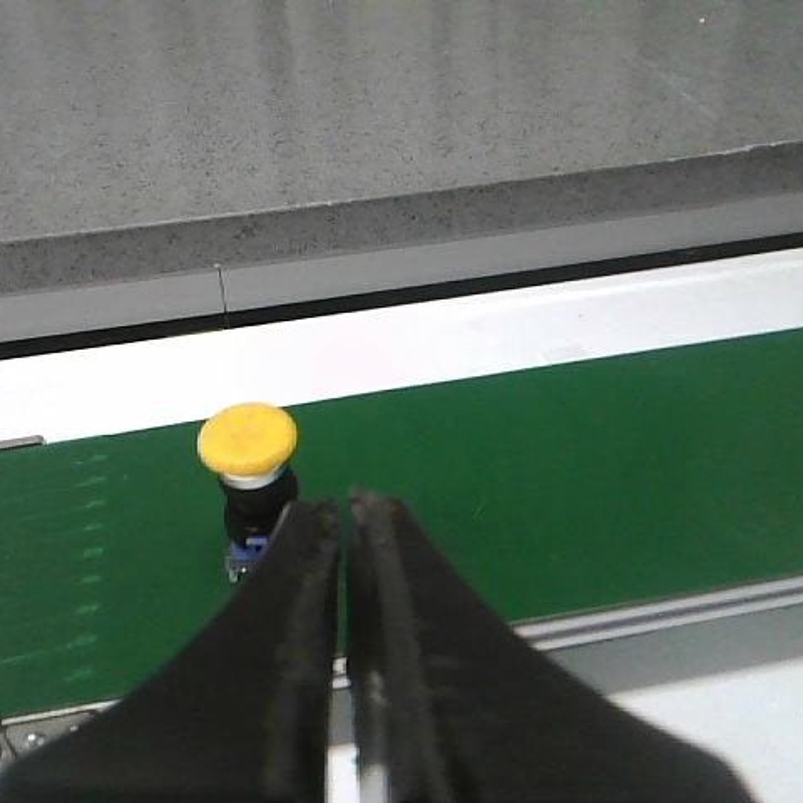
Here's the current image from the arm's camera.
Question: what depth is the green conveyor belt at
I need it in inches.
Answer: approx. 14.1 inches

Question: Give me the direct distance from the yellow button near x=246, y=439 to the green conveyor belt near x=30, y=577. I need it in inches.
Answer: approx. 5.0 inches

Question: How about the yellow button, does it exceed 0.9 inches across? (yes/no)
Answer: yes

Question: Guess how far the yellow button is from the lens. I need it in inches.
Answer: approx. 12.3 inches

